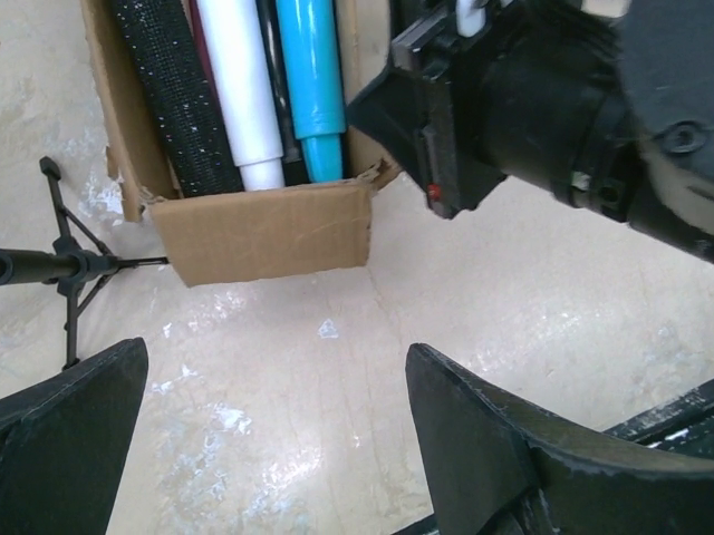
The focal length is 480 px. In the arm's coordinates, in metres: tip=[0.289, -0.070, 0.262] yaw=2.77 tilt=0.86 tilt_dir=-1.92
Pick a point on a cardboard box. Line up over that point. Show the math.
Cardboard box: pixel (291, 231)
Going straight down, the gripper lands at: (299, 304)
Gap right in the picture ~ -0.001 m
Gap up in the picture ~ 0.049 m
Picture right, in the arm's axes = (cos(yaw), sin(yaw)) = (cos(2.77), sin(2.77)) = (-0.932, 0.363)
Picture up, in the arm's axes = (-sin(yaw), cos(yaw)) = (-0.363, -0.932)
Move = gap right * picture right + gap up * picture up = -0.001 * (-0.932, 0.363) + 0.049 * (-0.363, -0.932) = (-0.017, -0.046) m
Goal = tip + move = (0.289, -0.070) + (-0.017, -0.046) = (0.272, -0.116) m
Distance to move = sqrt((-0.017)**2 + (-0.046)**2) = 0.049 m
Already lined up (within 0.02 m)? 0.049 >= 0.02, so no
